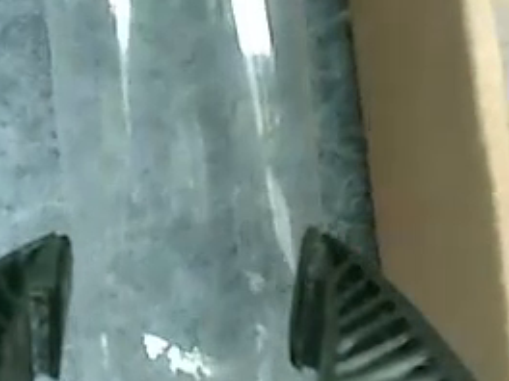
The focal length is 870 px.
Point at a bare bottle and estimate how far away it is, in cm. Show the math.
Location: (180, 64)
Opposite edges: (67, 216), (321, 200)
Apparent size = sqrt((321 - 67)^2 + (216 - 200)^2) = 255 px
Real size: about 5.0 cm
Depth = focal length * real size / apparent size = 870 * 5.0 / 255 = 17.1 cm
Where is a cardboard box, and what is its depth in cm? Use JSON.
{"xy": [430, 24], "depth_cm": 14.1}
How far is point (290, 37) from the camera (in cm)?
17.0
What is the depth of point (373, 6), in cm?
16.0
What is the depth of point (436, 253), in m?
0.148
